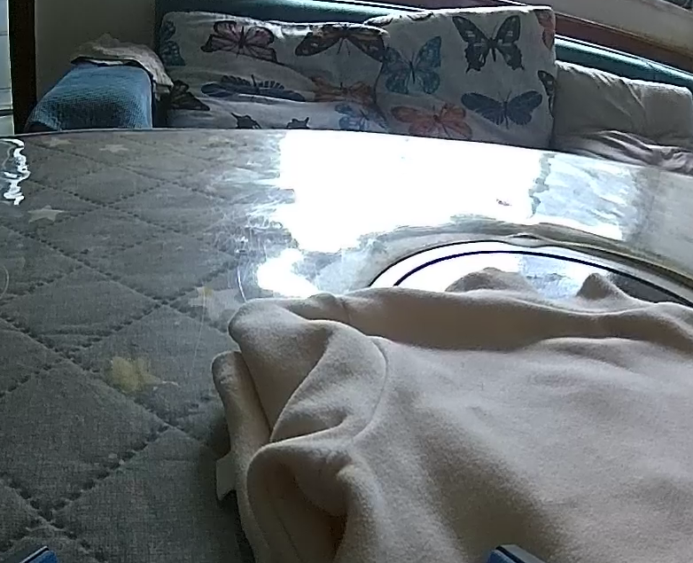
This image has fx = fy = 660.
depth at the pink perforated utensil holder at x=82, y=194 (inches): not visible
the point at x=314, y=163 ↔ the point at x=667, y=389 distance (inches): 12
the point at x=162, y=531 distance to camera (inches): 6
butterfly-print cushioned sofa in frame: yes
